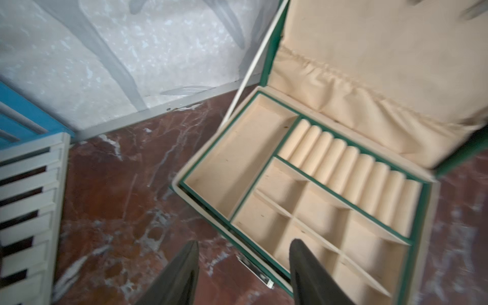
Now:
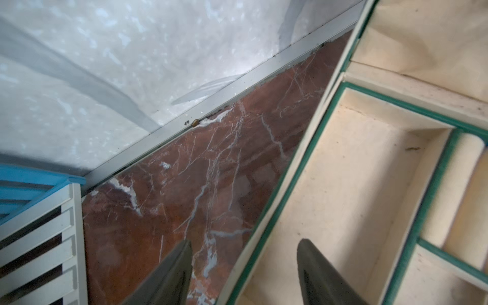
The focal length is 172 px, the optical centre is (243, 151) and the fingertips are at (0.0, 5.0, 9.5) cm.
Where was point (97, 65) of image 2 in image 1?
[122, 53]
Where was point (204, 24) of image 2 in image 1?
[193, 50]
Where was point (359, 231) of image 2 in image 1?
[255, 159]
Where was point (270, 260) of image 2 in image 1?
[209, 169]
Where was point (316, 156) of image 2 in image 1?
[243, 125]
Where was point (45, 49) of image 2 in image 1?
[97, 36]
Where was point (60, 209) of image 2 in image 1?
[49, 149]
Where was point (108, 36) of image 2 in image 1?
[136, 40]
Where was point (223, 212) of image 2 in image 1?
[184, 161]
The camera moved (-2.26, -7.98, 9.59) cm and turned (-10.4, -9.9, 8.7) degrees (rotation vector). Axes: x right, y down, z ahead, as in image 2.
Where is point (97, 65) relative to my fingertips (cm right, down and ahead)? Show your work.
Same point in image 1: (122, 53)
Lens distortion: small, but non-square pixels can throw off triangulation
Estimated depth ≈ 15.1 cm
Right of the camera ≈ -12.9 cm
Down from the camera ≈ -7.1 cm
From the fingertips = (right, down, depth) - fingertips = (-12.9, -7.1, 15.1) - (0.0, 5.0, 9.5) = (-12.9, -12.1, 5.6) cm
Is that point where the fingertips would close? no
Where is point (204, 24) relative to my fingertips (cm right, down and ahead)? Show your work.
Same point in image 1: (193, 50)
Lens distortion: small
Corrected for the turn = (193, 50) rotated by (10.4, 9.9, -8.7) degrees = (201, 16)
Shift in y = 16 - 24 = -8 px, too small to triangulate
Estimated depth ≈ 16.2 cm
Right of the camera ≈ -3.7 cm
Down from the camera ≈ -11.2 cm
From the fingertips = (right, down, depth) - fingertips = (-3.7, -11.2, 16.2) - (0.0, 5.0, 9.5) = (-3.7, -16.2, 6.7) cm
Is that point where the fingertips would close? no
